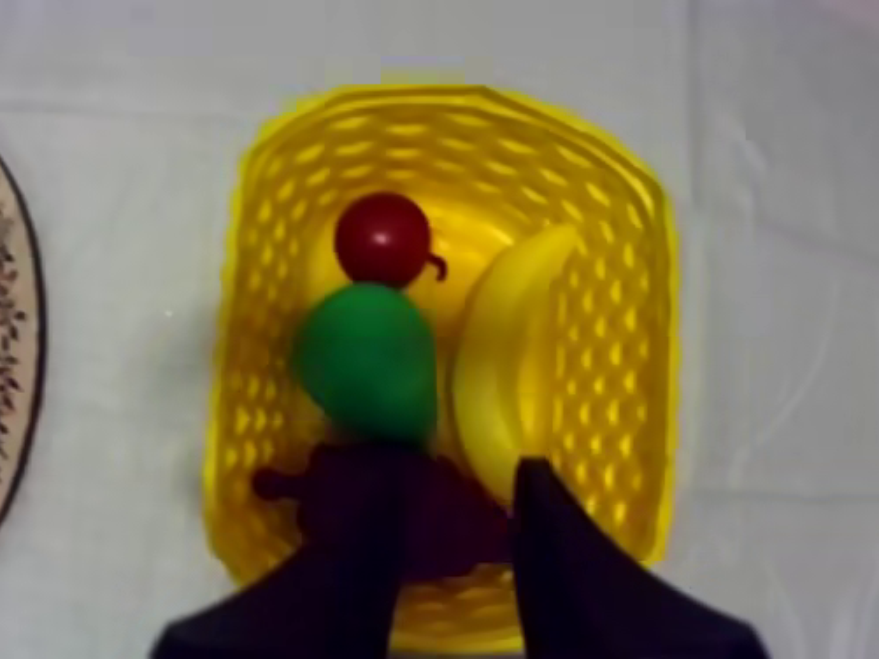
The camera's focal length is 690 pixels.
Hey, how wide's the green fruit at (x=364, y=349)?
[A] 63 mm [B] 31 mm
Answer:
[A]
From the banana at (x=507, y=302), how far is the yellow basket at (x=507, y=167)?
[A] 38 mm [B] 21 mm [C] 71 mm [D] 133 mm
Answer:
[C]
